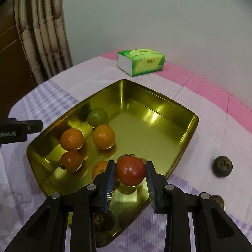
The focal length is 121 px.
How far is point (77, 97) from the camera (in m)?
0.281
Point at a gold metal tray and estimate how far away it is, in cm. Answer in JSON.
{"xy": [168, 109], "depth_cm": 21.7}
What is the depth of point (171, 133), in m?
0.216
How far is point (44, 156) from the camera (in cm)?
17.5
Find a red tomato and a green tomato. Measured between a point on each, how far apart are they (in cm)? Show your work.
Red tomato: pixel (130, 170), depth ≈ 10.5 cm
Green tomato: pixel (97, 116), depth ≈ 20.0 cm
Gap across the image ≈ 8.3 cm
Depth gap = 20.0 − 10.5 = 9.5 cm
Distance = √(gap across the image² + depth gap²) = √(8.3² + 9.5²) = 12.6 cm
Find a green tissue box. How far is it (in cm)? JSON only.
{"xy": [140, 61], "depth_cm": 31.0}
